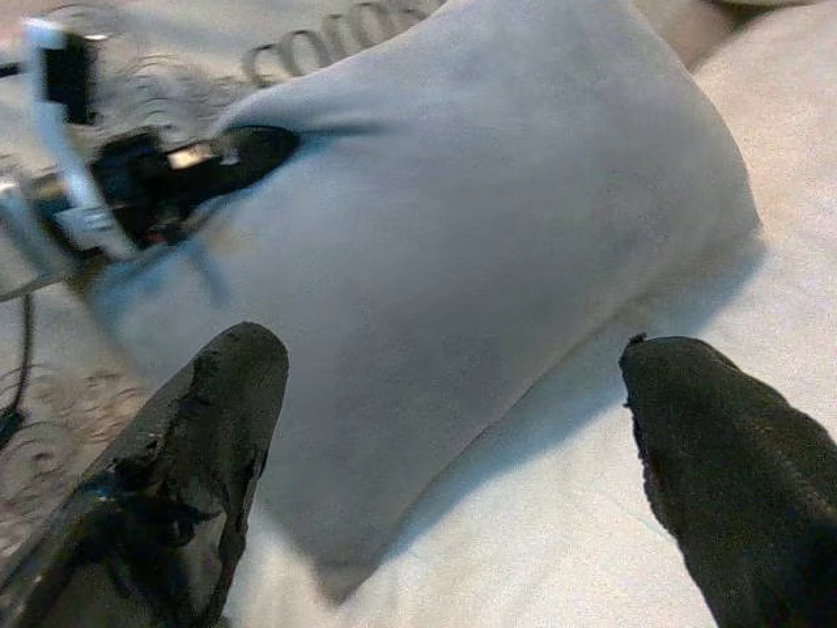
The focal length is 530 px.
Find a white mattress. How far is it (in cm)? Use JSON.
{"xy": [536, 533], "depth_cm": 27.9}
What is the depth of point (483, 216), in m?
0.28
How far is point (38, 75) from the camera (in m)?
0.24
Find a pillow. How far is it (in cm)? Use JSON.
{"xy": [506, 166], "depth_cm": 27.9}
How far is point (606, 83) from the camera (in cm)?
29.4
